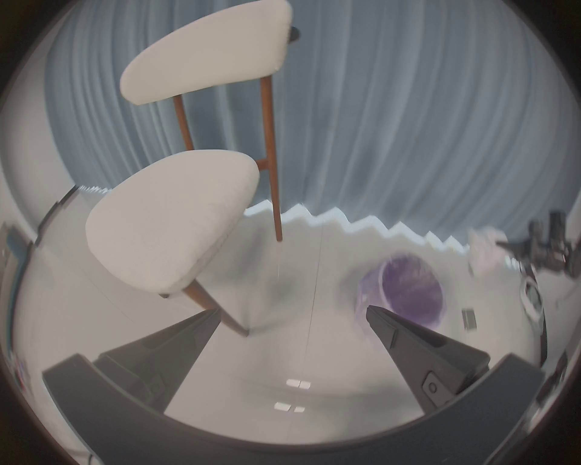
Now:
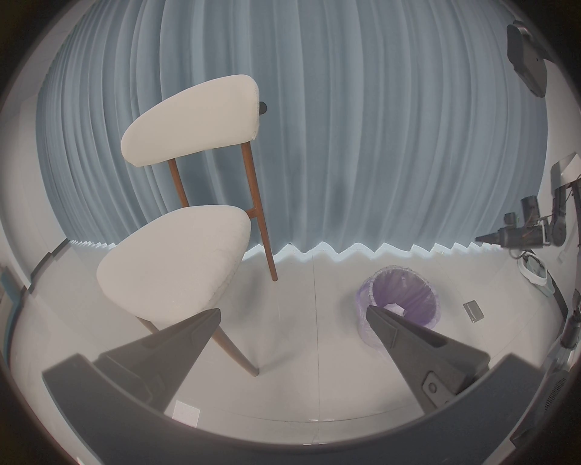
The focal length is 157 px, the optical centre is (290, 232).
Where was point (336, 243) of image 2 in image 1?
[351, 213]
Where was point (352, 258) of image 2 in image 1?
[364, 232]
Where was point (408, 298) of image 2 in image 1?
[414, 292]
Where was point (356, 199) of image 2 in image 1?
[384, 170]
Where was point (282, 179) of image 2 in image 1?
[305, 131]
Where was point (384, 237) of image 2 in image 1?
[402, 217]
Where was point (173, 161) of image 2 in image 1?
[179, 98]
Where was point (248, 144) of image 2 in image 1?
[269, 82]
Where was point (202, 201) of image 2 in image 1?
[209, 145]
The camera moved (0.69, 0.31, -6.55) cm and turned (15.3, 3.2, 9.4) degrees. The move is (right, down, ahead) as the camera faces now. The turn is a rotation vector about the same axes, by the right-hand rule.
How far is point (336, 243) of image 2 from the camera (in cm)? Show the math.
Same point in image 1: (351, 213)
Lens distortion: small
With the camera's turn undone = (351, 213) rotated by (-15.3, -3.2, -9.4) degrees = (340, 246)
Shift in x = 340 - 336 = 4 px, too small to triangulate
Depth ≈ 82.7 cm
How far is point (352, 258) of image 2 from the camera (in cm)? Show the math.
Same point in image 1: (364, 232)
Lens distortion: small
With the camera's turn undone = (364, 232) rotated by (-15.3, -3.2, -9.4) degrees = (358, 263)
Shift in x = 358 - 352 = 6 px, too small to triangulate
Depth ≈ 85.7 cm
